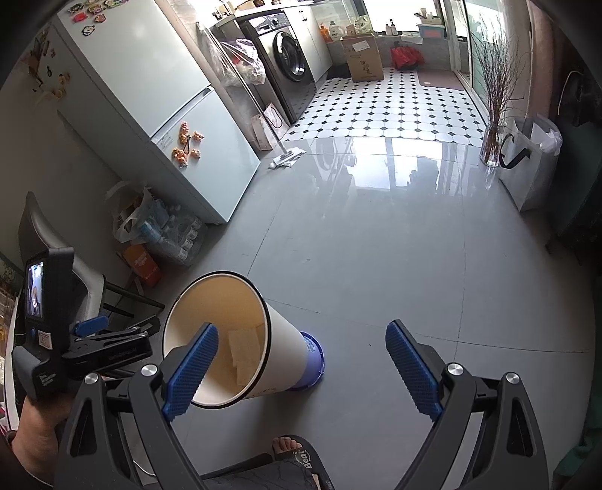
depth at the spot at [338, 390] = 594 millimetres
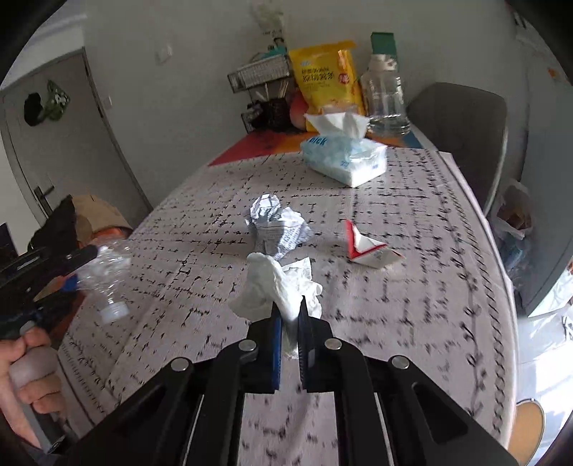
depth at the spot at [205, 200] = 439 millimetres
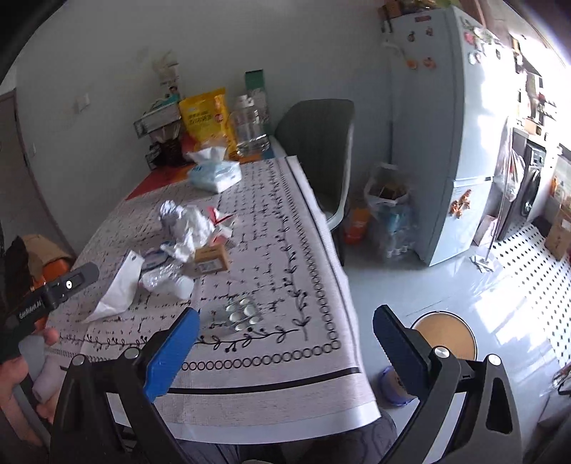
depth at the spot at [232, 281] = 305 millimetres
